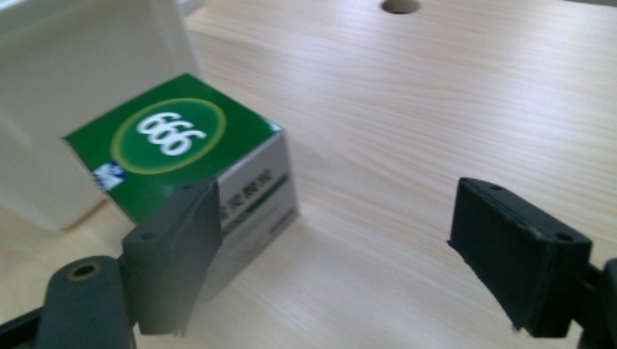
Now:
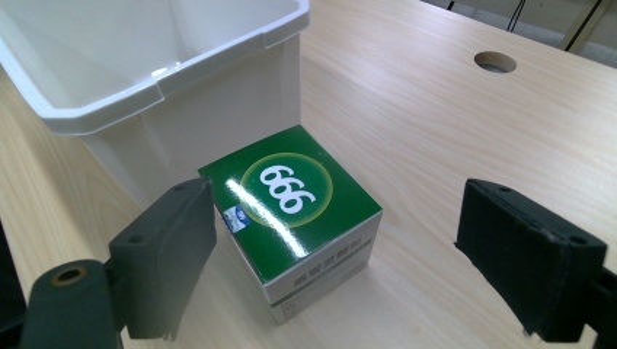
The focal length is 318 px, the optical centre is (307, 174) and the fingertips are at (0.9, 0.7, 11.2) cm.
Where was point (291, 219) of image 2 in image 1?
[176, 161]
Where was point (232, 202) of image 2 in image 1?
[104, 160]
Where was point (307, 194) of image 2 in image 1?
[196, 132]
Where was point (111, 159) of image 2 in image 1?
out of view
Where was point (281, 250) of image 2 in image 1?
[165, 194]
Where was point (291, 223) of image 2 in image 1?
[176, 164]
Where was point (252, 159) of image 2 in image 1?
[128, 113]
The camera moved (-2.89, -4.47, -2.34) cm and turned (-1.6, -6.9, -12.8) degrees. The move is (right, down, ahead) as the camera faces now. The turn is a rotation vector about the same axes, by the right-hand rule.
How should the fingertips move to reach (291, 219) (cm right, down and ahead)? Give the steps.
Same point in image 1: (176, 161)
Lens distortion: small
Corrected for the turn = (176, 161) rotated by (1.6, 6.9, 12.8) degrees = (225, 129)
Disparity in y = 129 − 219 = -90 px
Pixels from centre = 129 − 174 = -45 px
Depth = (focal length × move down − pixels from centre × move ahead) ÷ disparity = (318 × (-4.47) − (-45) × (-2.34)) ÷ (-90) = (-1421.46 − 105.3) ÷ (-90) = -1526.76 ÷ (-90) = 17.0 cm
Right of the camera = (x − centre x) × depth ÷ focal length = (291 − 307) × 17.0 ÷ 318 = -0.9 cm
Down from the camera = (y − centre y) × depth ÷ focal length = (219 − 174) × 17.0 ÷ 318 = 2.4 cm
Offset = (right, down, depth) − fingertips = (-0.9, 2.4, 17.0) − (0.9, 0.7, 11.2) = (-1.8, 1.7, 5.8) cm
Is that point where the fingertips would close? no
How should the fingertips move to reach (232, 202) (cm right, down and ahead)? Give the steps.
Same point in image 1: (104, 160)
Lens distortion: small
Corrected for the turn = (104, 160) rotated by (1.6, 6.9, 12.8) degrees = (162, 114)
Disparity in y = 114 − 202 = -88 px
Pixels from centre = 114 − 174 = -60 px
Depth = (focal length × move down − pixels from centre × move ahead) ÷ disparity = (318 × (-4.47) − (-60) × (-2.34)) ÷ (-88) = (-1421.46 − 140.4) ÷ (-88) = -1561.86 ÷ (-88) = 17.7 cm
Right of the camera = (x − centre x) × depth ÷ focal length = (232 − 307) × 17.7 ÷ 318 = -4.2 cm
Down from the camera = (y − centre y) × depth ÷ focal length = (202 − 174) × 17.7 ÷ 318 = 1.6 cm
Offset = (right, down, depth) − fingertips = (-4.2, 1.6, 17.7) − (0.9, 0.7, 11.2) = (-5.1, 0.9, 6.5) cm
Is that point where the fingertips would close? no
